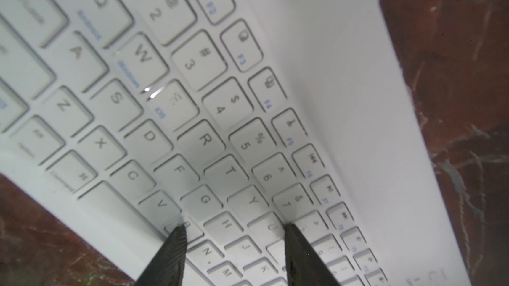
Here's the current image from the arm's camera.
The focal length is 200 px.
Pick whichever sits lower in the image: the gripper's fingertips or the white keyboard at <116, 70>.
the gripper's fingertips
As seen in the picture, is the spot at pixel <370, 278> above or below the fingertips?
below
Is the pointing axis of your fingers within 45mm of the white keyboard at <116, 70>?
no
